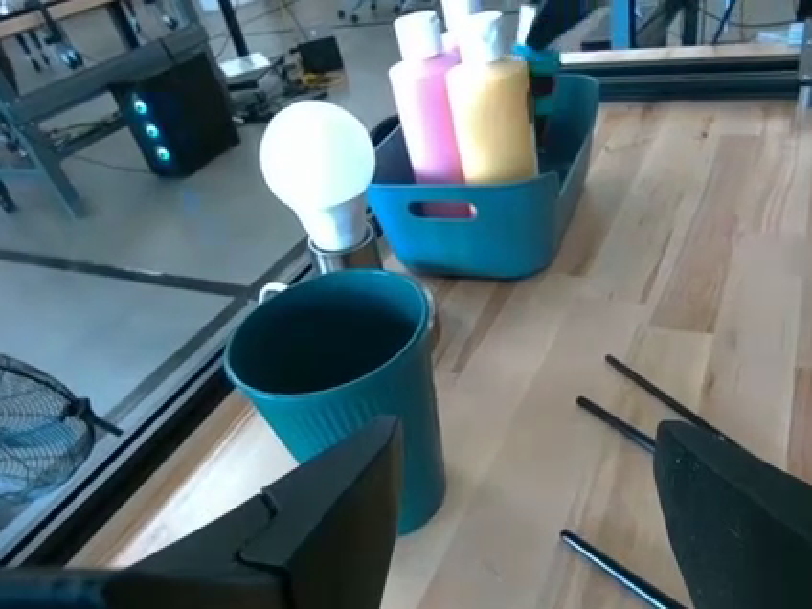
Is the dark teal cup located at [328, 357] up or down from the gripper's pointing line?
It's down in the gripper's frame.
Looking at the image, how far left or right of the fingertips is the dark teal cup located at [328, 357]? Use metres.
Around 0.081 m to the left.
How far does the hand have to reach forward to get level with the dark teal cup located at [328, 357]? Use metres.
0.173 m.
